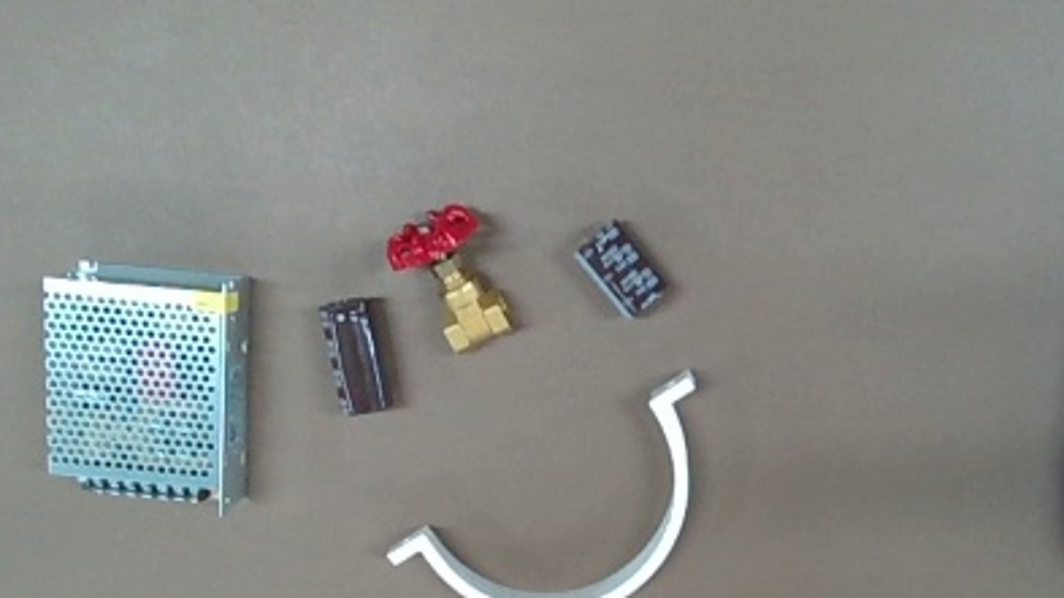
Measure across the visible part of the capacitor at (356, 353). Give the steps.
Actual size ~ 6.2 cm
Endpoints: (350, 298), (364, 411)
Size in pixels = sqrt((364 - 350)**2 + (411 - 298)**2) = 114 px
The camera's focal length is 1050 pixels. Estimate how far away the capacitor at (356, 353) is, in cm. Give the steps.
Distance = focal length * actual size / size in pixels = 1050 * 6.2 / 114 = 57.1 cm
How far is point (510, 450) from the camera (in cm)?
60.4
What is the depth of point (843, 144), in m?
0.559
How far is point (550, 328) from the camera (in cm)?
58.8
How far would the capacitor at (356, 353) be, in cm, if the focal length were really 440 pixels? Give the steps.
Distance = focal length * actual size / size in pixels = 440 * 6.2 / 114 = 23.9 cm
